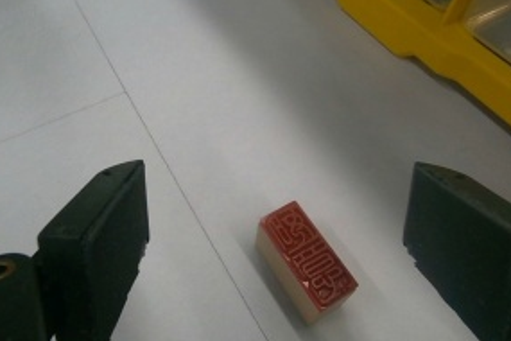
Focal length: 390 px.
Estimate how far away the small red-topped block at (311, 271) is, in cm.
12.1
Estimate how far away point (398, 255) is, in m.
0.148
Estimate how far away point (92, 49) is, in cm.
20.8
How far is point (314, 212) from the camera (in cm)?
15.8
